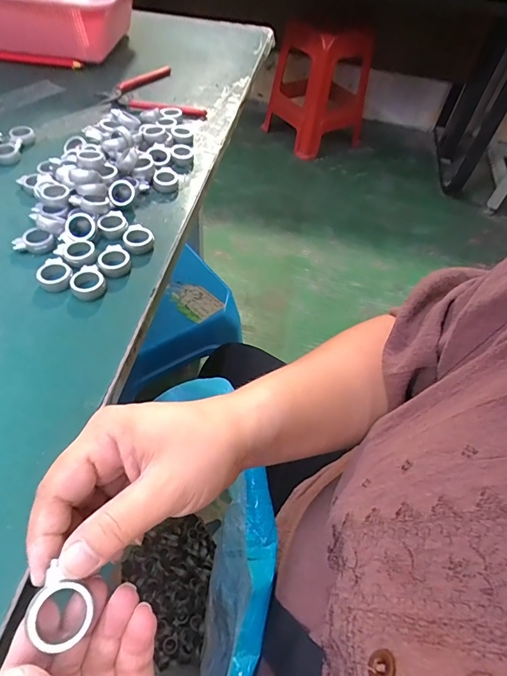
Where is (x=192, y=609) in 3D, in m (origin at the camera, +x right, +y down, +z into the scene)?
(-0.112, 0.492, 0.718)

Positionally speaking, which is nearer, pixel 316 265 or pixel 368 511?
pixel 368 511

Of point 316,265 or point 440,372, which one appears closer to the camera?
point 440,372

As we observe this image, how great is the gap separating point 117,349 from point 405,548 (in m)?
0.217

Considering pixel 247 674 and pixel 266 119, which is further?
pixel 266 119

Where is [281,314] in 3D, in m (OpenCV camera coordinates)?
(0.090, -0.074, 1.314)

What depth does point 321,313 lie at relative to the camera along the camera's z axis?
1.334 metres

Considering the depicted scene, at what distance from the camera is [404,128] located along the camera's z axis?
2.147m

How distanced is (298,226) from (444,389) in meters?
1.484

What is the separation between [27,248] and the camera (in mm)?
339

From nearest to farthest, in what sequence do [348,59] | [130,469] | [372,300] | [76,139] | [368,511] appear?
[130,469]
[368,511]
[76,139]
[372,300]
[348,59]

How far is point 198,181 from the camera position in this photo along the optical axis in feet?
1.418

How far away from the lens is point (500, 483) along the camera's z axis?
17.5cm

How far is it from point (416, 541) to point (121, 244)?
1.001 feet

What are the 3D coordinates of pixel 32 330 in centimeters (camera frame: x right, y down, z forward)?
(-16.3, -0.6, 29.4)

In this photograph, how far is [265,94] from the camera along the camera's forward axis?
199.8 cm

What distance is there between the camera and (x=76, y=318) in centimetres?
30.5

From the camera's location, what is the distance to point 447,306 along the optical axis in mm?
282

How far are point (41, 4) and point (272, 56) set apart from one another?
151.5 cm

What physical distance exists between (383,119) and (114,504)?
2.474 metres

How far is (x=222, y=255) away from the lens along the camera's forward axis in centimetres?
141.9

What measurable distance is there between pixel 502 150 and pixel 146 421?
2.360m

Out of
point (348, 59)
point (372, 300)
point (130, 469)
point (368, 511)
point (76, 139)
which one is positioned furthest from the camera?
point (348, 59)
